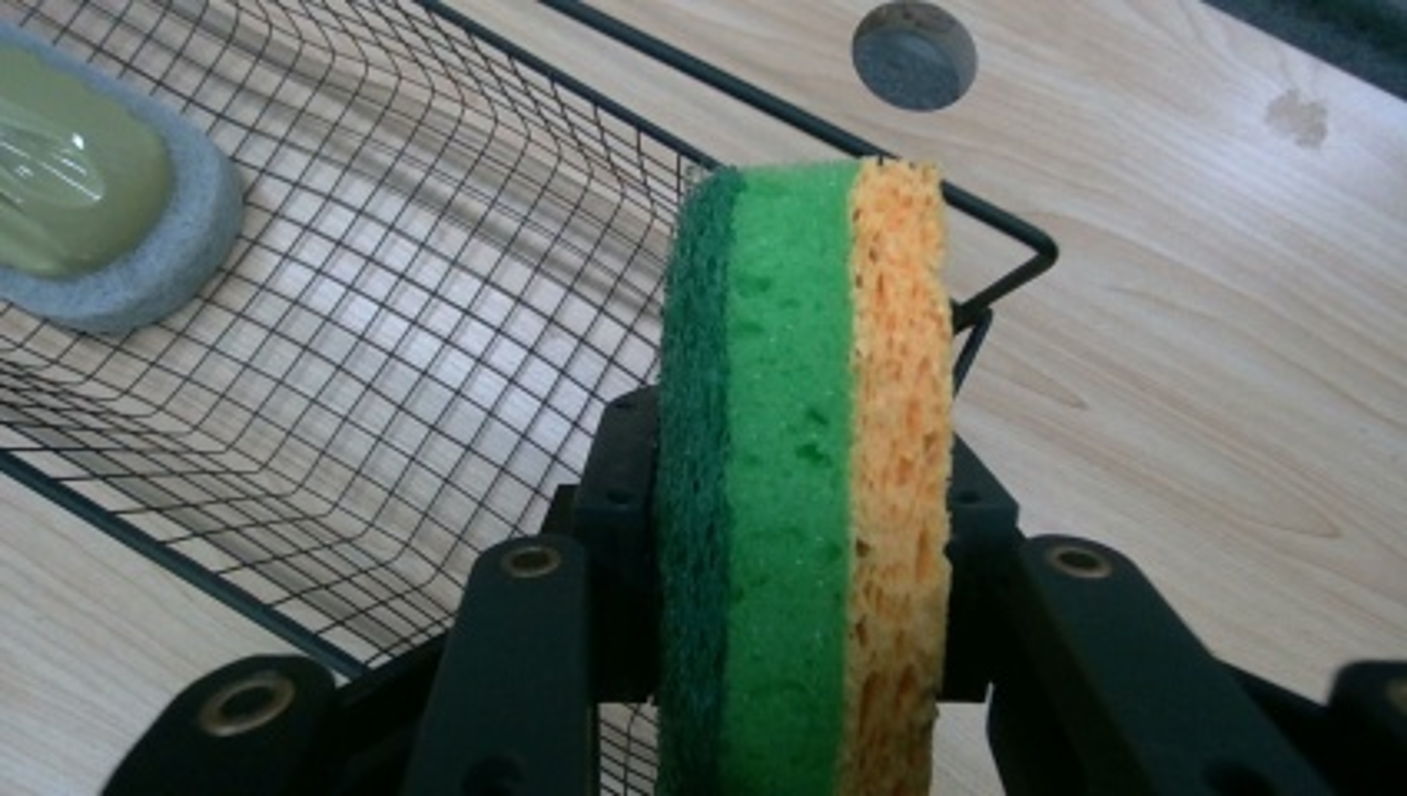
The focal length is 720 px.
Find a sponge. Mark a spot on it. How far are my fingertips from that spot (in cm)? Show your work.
Where the fingertips would meet: at (759, 439), depth ≈ 11.2 cm
Sponge: at (121, 184), depth ≈ 21.5 cm
Forward = object depth − fingertip depth = 21.5 − 11.2 = 10.3 cm
Right of the fingertips ≈ -18.3 cm
Down from the fingertips ≈ -7.1 cm
Straight-line distance = √(forward² + right² + down²) = √(10.3² + (-18.3)² + (-7.1)²) = 22.2 cm
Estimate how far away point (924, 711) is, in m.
0.066
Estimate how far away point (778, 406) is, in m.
0.066
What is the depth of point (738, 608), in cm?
6.5
